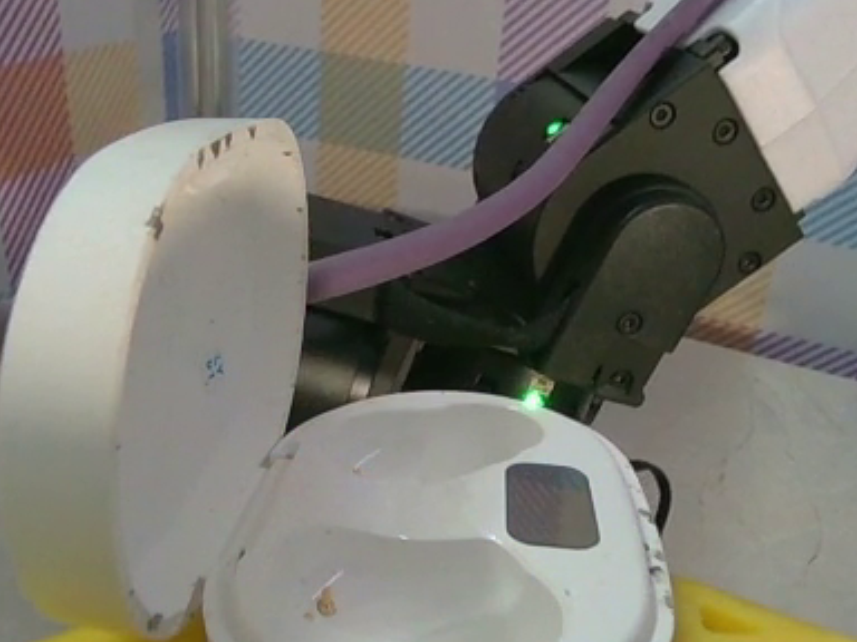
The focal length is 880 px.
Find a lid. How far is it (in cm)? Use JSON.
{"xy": [112, 395], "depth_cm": 5.2}
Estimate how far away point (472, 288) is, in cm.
23.7
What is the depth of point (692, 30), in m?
0.221
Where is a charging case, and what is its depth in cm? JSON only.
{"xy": [425, 580], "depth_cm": 7.0}
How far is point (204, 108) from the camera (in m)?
0.863
